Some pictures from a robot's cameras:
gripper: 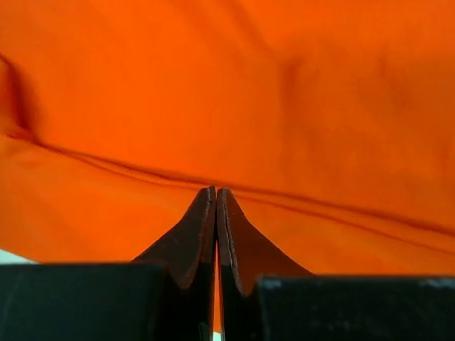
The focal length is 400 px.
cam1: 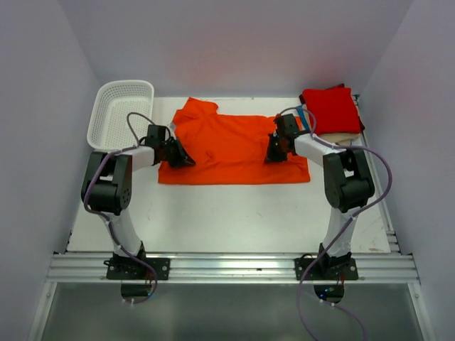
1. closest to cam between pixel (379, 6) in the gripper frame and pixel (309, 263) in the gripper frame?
pixel (379, 6) in the gripper frame
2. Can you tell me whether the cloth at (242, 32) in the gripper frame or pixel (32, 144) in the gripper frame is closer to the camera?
the cloth at (242, 32) in the gripper frame
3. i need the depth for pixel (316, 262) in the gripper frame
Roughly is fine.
around 27 cm
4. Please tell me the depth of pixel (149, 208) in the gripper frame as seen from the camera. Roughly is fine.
around 31 cm
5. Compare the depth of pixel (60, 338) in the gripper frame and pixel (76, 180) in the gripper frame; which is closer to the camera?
pixel (60, 338) in the gripper frame
